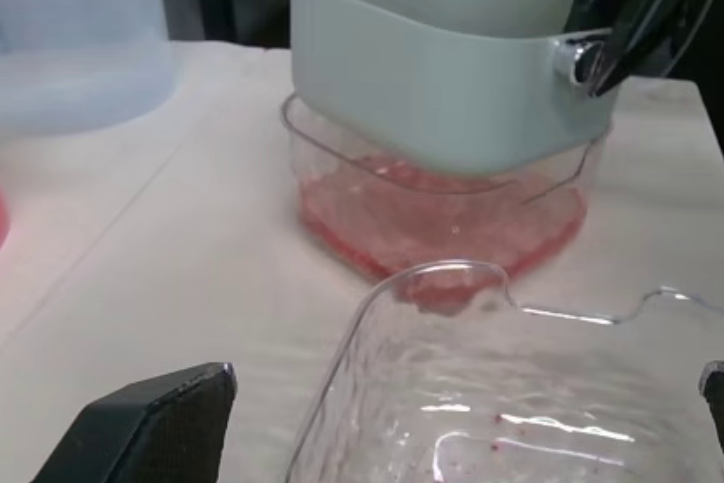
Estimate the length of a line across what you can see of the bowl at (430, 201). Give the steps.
Real span ≈ 16.0 cm
Edges: (298, 182), (580, 223)
Span in the image = √((580 − 298)² + (223 − 182)²) = 285 px
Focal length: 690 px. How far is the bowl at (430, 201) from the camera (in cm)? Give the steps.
Depth = focal length × real span ÷ span in the image = 690 × 16.0 ÷ 285 = 38.7 cm
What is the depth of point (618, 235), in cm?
41.6
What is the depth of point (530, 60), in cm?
27.7
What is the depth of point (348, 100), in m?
0.309
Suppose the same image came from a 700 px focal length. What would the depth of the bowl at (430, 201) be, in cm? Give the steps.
Depth = focal length × real span ÷ span in the image = 700 × 16.0 ÷ 285 = 39.3 cm
